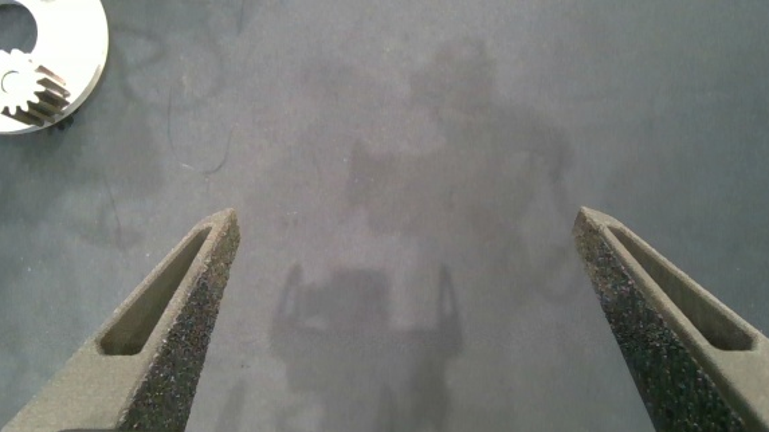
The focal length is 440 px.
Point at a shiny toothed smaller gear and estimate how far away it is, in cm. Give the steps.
Location: (24, 91)
Endpoints: (12, 118), (35, 62)
Size in pixels = √((35 - 12)² + (118 - 62)²) = 61 px
True size ≈ 3.9 cm
Distance from the camera = focal length · true size / size in pixels = 440 · 3.9 / 61 = 28.1 cm
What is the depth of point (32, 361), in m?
0.302
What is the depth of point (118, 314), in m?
0.084
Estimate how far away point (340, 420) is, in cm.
30.6
